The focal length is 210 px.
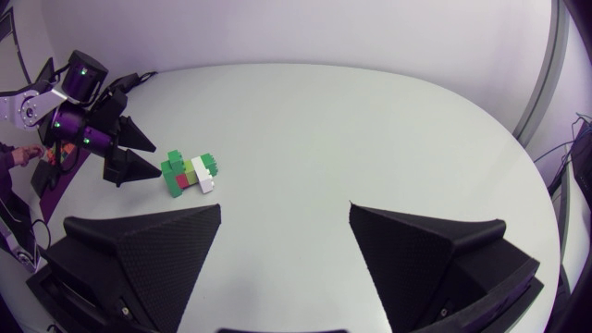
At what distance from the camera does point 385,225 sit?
0.074m

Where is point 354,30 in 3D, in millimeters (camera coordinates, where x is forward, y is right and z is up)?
(549, 206, 387)

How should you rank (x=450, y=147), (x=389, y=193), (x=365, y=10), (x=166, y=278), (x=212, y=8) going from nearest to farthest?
(x=166, y=278) < (x=389, y=193) < (x=450, y=147) < (x=365, y=10) < (x=212, y=8)

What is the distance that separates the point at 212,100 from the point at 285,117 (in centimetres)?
25.0

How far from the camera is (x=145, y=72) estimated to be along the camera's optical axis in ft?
2.958

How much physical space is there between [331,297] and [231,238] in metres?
0.166

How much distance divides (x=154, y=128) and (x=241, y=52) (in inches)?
16.69

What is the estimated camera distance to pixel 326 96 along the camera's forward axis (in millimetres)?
517

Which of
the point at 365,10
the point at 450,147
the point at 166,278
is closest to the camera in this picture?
the point at 166,278

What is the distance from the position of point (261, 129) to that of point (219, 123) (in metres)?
0.116

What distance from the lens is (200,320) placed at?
20.2 centimetres

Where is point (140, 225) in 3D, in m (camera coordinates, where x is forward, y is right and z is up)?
(0.051, -0.046, -0.022)

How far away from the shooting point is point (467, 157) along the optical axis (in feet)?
1.094

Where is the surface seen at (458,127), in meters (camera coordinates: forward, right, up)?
(0.397, 0.426, 0.072)

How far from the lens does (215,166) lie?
0.363m

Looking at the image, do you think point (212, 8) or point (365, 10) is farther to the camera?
point (212, 8)

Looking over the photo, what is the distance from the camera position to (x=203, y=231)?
8.7cm

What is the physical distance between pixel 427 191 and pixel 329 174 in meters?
0.179

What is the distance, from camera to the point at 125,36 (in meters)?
0.731

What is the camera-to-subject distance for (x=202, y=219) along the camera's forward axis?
3.47 inches

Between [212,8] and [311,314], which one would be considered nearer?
[311,314]

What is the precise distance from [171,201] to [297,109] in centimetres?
34.1

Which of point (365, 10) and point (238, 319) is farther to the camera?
point (365, 10)
